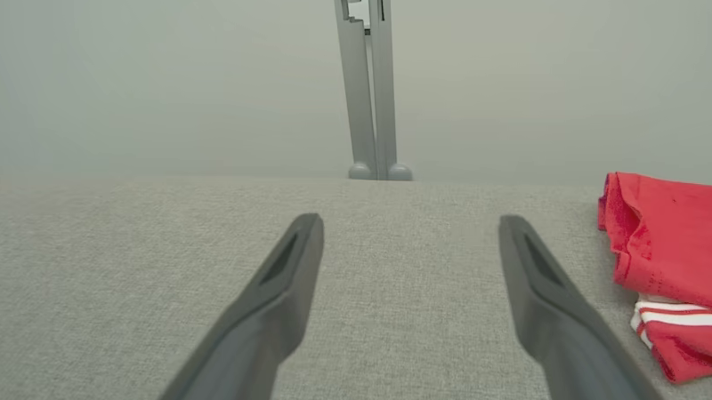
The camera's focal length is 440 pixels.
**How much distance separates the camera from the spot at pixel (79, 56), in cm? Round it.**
Approximately 76 centimeters.

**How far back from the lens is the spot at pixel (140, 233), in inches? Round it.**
Approximately 15 inches.

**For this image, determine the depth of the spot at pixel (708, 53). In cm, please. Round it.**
Approximately 54 centimeters.

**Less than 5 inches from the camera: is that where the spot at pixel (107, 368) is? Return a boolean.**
False

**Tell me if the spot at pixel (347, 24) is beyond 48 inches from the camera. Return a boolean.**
False

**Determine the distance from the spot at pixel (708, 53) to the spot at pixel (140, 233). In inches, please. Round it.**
Approximately 28 inches.

